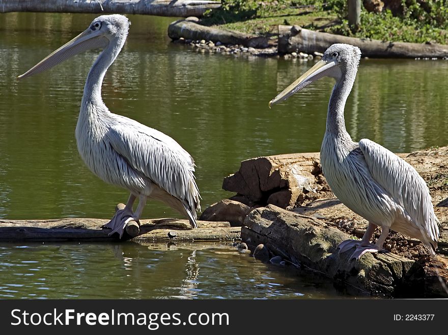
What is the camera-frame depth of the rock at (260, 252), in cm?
1105.5
